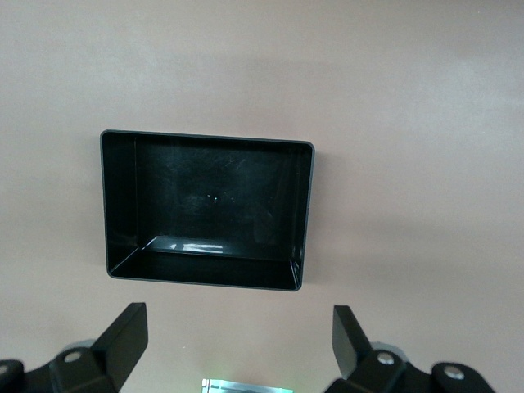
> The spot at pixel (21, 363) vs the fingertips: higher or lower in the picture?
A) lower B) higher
A
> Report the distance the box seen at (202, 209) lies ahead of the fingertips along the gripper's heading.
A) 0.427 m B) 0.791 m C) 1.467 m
A
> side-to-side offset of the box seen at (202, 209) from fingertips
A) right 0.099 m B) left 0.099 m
B
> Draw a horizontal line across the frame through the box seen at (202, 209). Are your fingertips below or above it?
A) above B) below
B
